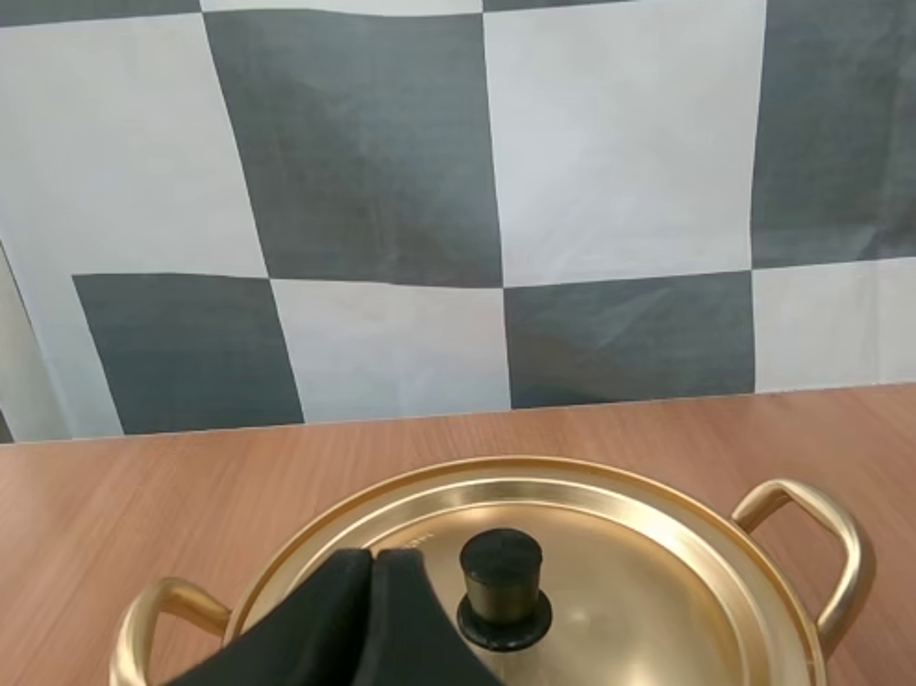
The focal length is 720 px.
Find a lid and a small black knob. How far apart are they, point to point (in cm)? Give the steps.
Lid: pixel (674, 655), depth ≈ 20.5 cm
Small black knob: pixel (506, 614), depth ≈ 20.0 cm
Difference in the image plane ≈ 5.0 cm
Depth difference = 20.5 − 20.0 = 0.5 cm
Distance = √(difference in the image plane² + depth difference²) = √(5.0² + 0.5²) = 5.0 cm
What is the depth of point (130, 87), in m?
0.43
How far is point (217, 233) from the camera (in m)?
0.47
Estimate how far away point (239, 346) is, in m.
0.51
